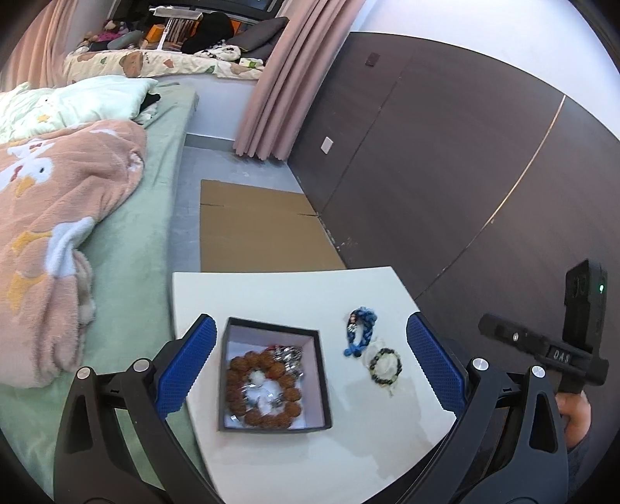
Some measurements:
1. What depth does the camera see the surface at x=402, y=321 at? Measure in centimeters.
Maybe 41.8 centimeters.
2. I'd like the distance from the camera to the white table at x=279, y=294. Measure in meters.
The depth is 0.354 meters.
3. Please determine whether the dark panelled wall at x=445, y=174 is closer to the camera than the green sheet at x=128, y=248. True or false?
False
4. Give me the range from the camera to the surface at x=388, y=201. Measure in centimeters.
Somewhere near 98.6 centimeters.
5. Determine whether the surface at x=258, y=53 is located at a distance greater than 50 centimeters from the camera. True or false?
True
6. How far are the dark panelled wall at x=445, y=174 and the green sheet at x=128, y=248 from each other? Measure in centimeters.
My estimate is 94.5 centimeters.
